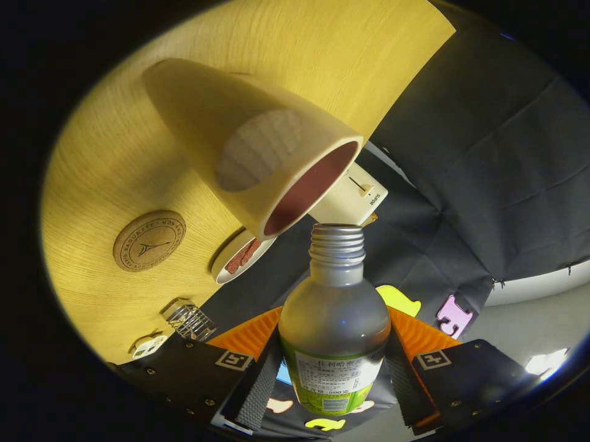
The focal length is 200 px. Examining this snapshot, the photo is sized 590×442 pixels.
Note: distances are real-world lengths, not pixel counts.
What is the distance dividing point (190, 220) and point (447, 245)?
115.0 cm

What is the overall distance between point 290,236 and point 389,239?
44.0cm

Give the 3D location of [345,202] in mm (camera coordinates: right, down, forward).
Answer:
(111, -48, 434)

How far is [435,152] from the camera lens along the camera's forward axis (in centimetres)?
71.8

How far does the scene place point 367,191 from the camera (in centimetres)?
43.0

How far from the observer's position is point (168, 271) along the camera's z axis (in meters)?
0.241

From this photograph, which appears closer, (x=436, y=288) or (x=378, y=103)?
(x=378, y=103)

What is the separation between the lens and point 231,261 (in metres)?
0.366

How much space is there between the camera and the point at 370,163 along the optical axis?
0.965 meters

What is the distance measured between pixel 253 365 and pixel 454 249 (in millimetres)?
1204

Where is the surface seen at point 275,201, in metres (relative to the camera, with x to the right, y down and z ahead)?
(-0.007, -0.008, 0.073)

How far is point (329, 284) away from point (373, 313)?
0.096 feet

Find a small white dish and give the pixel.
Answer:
(222, 269)

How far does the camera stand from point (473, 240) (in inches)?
33.24

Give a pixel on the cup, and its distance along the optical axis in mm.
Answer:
(252, 141), 71 mm

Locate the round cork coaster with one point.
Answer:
[149, 241]

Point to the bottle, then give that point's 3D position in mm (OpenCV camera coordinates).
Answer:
(335, 319), at (17, 54, 83)

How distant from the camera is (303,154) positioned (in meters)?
0.068

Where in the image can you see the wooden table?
(319, 49)

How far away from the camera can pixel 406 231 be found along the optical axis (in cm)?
84.8

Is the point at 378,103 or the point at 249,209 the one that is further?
the point at 378,103
